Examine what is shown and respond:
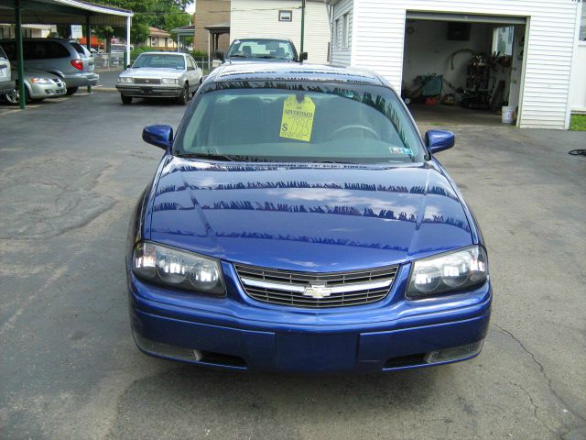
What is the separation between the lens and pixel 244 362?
10.0 ft

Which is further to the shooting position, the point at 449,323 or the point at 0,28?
the point at 0,28

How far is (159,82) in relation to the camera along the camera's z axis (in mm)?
18562

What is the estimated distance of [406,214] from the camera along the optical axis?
3395mm

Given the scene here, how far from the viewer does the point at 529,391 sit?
355 cm

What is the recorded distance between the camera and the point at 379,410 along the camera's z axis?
131 inches

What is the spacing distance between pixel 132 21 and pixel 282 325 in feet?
186

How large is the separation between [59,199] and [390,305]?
18.4ft

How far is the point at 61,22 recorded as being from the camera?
2805 cm

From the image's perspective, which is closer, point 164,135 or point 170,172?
point 170,172

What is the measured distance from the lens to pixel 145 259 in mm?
3182

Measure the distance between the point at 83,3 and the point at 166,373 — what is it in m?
20.6

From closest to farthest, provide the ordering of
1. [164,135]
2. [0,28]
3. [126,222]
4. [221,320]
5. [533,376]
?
1. [221,320]
2. [533,376]
3. [164,135]
4. [126,222]
5. [0,28]

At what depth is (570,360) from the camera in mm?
3934

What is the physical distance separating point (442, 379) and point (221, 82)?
2.64 m

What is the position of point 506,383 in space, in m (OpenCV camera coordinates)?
(1.17, 0.89, 3.63)

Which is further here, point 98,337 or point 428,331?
point 98,337

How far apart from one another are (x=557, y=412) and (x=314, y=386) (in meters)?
1.23

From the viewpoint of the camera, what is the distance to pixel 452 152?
12234 mm

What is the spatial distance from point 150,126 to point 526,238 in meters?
3.89

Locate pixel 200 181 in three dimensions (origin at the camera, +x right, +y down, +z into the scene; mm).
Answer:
(-525, -222, 3791)

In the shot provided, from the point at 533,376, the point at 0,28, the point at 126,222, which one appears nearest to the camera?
the point at 533,376

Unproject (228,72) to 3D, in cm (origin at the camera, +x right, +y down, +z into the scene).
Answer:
(-50, -113, 512)
